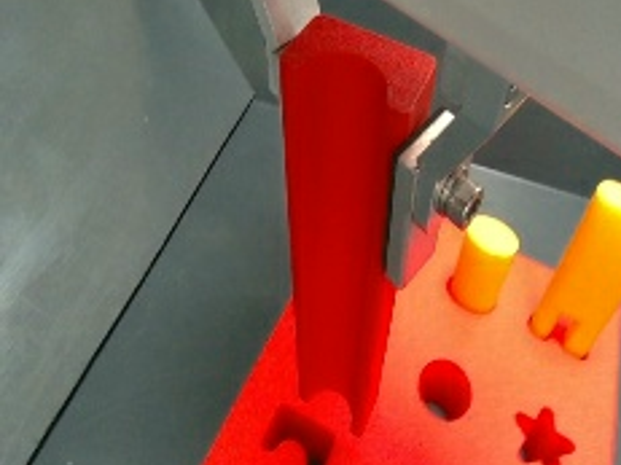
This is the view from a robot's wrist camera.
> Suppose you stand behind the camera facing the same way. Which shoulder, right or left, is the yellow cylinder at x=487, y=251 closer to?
right
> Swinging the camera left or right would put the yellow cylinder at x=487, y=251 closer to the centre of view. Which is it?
right
